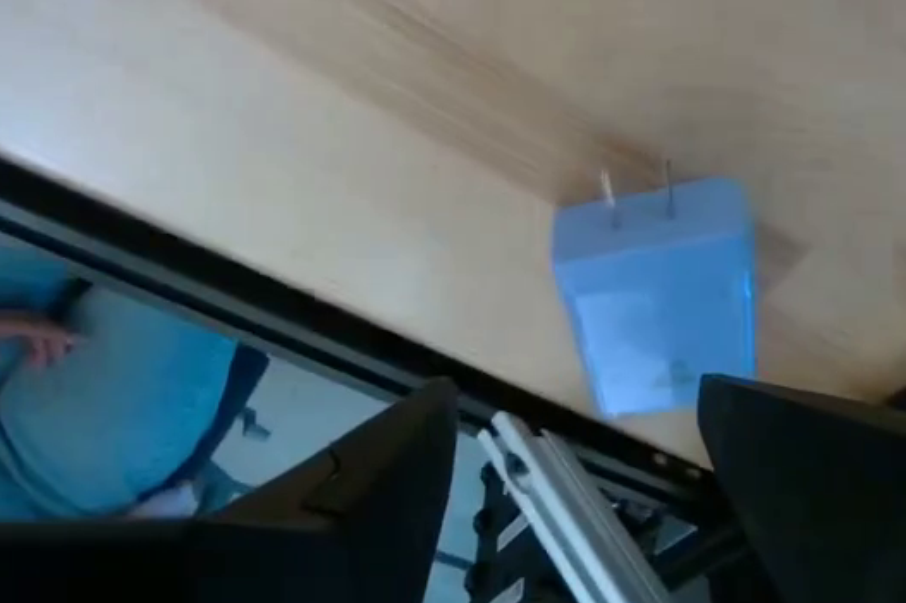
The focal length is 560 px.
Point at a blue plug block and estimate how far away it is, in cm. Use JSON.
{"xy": [659, 318], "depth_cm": 13.4}
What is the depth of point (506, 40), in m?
0.12
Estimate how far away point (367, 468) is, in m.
0.07
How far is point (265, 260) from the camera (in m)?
0.17
